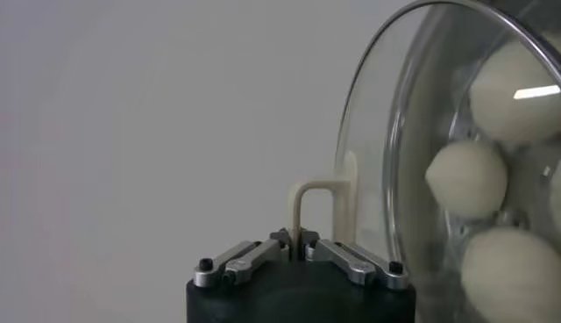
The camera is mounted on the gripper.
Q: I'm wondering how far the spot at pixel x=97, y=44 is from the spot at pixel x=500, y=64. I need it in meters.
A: about 0.604 metres
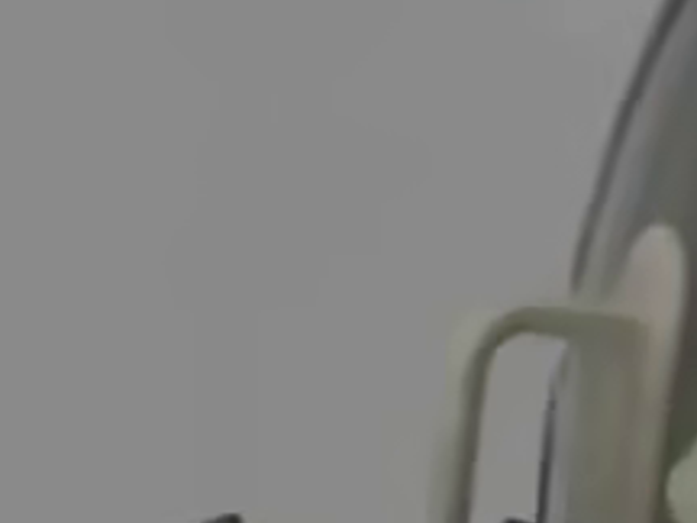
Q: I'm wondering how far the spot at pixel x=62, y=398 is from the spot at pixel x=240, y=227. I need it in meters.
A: about 0.130 metres
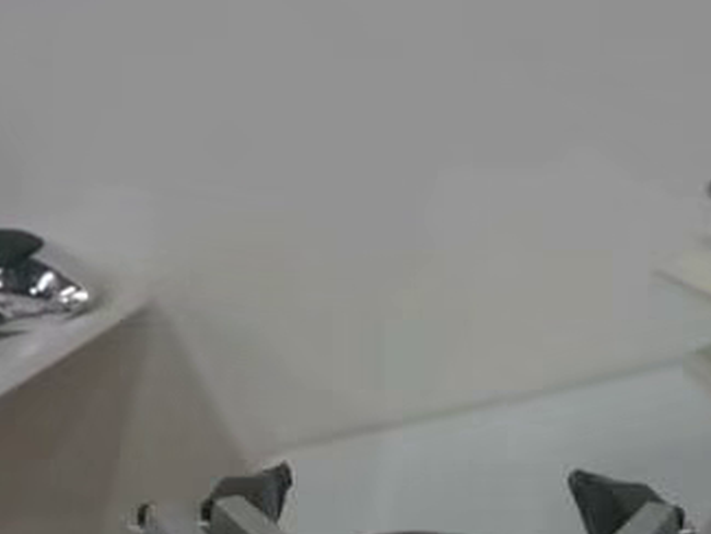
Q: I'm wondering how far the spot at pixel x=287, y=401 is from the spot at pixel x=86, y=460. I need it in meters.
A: about 0.249 metres
